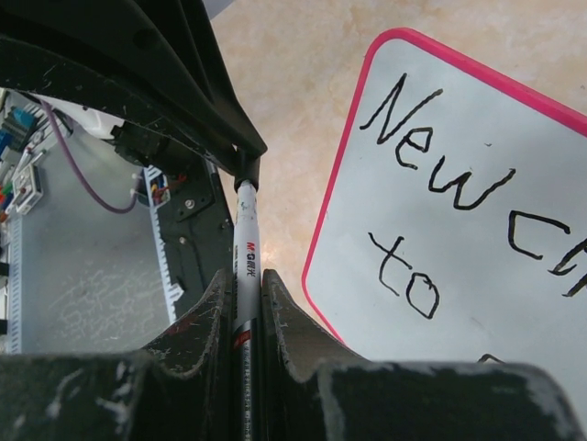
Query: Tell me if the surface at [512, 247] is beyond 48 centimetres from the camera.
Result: No
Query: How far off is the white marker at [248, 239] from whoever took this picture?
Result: 14.9 centimetres
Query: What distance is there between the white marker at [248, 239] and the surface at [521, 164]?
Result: 14.5 centimetres
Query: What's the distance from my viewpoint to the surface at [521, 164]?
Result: 20.4 centimetres
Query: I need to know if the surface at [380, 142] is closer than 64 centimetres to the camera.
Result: Yes
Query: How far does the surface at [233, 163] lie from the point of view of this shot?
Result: 18.2 centimetres
